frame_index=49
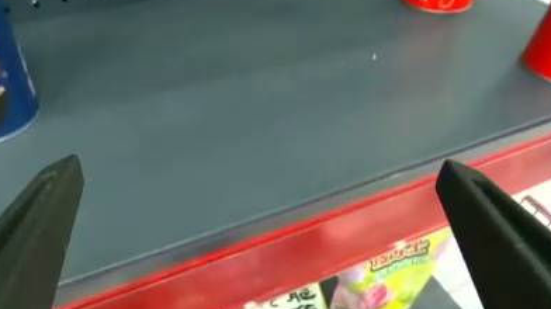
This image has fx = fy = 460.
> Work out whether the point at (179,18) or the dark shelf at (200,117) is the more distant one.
point at (179,18)
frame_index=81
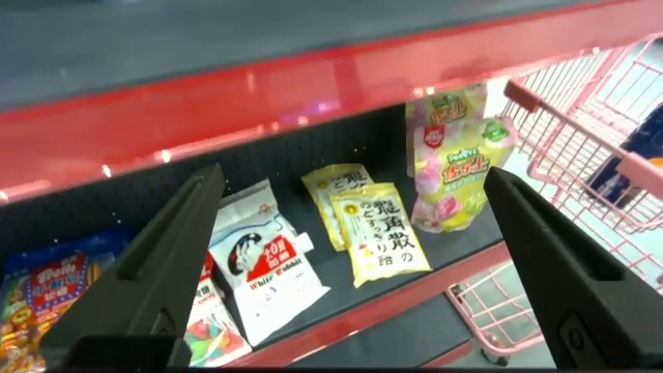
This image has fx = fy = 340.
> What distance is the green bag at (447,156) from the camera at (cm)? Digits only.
53.3
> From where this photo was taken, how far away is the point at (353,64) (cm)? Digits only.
20.8
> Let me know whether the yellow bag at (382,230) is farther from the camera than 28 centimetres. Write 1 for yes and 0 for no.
1
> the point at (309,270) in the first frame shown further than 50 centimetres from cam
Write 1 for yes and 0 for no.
0
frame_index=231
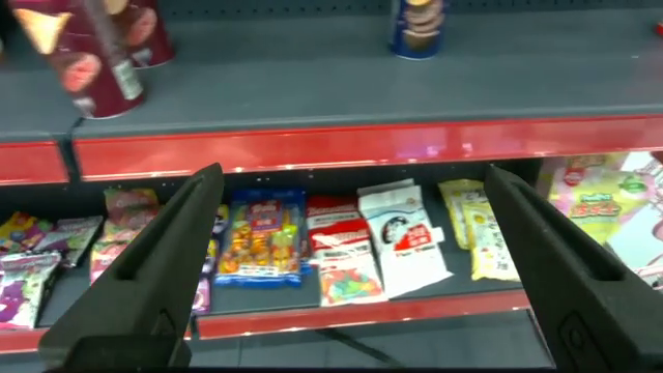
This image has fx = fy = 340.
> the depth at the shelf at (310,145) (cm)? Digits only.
33.2
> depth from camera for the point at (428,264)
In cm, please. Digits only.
67.3
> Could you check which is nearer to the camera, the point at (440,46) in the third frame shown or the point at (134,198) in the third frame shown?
point at (440,46) in the third frame shown
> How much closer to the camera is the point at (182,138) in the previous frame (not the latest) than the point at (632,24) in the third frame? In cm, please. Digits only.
34.6
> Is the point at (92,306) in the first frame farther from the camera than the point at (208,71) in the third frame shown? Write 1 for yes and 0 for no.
0
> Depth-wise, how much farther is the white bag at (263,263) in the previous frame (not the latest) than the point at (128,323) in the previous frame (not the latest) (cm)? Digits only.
45.6
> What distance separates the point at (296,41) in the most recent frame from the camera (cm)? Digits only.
47.3
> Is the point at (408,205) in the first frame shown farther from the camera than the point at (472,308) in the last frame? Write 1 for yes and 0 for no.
0
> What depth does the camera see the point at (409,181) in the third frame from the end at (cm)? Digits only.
28.2
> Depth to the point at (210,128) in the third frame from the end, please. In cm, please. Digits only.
30.4
